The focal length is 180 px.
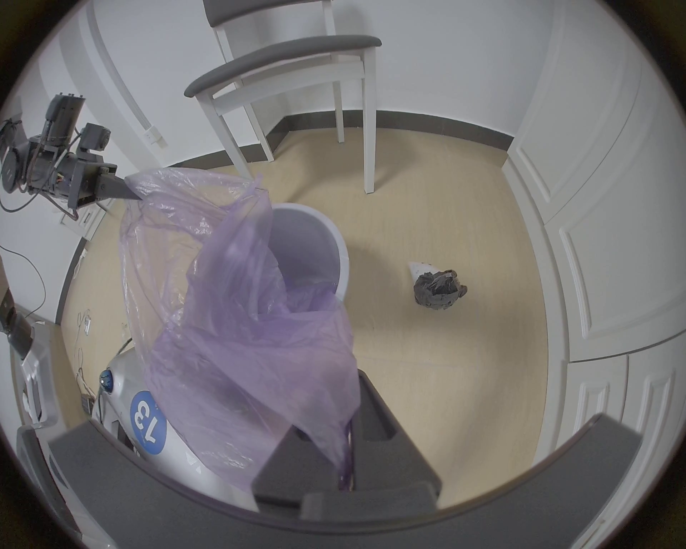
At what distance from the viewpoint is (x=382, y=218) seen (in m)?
0.54

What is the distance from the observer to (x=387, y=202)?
0.56m

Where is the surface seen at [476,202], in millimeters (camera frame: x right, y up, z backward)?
(469, 254, -537)

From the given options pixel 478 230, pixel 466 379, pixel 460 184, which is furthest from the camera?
pixel 460 184

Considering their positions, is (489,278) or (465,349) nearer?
(465,349)

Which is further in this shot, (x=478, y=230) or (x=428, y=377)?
(x=478, y=230)

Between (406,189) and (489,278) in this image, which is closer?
(489,278)

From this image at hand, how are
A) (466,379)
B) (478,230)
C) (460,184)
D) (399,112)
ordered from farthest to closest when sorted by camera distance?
(399,112), (460,184), (478,230), (466,379)

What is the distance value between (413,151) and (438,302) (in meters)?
0.70

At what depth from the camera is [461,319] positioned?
0.40 meters

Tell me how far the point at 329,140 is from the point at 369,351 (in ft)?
2.91

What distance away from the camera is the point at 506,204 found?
20.69 inches

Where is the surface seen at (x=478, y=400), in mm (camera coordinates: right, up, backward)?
(321, -295, -321)

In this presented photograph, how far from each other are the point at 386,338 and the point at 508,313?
0.35 metres

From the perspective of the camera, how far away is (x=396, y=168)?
2.066ft

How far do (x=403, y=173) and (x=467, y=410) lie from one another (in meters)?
0.75

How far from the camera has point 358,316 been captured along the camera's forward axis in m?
0.44

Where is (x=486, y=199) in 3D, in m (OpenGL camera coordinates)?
(0.520, 0.273, -0.539)

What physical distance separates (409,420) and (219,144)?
1222mm

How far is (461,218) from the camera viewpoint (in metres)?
0.52

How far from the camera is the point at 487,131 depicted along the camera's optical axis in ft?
2.02

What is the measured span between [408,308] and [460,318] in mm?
135

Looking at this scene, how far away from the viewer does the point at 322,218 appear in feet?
0.82
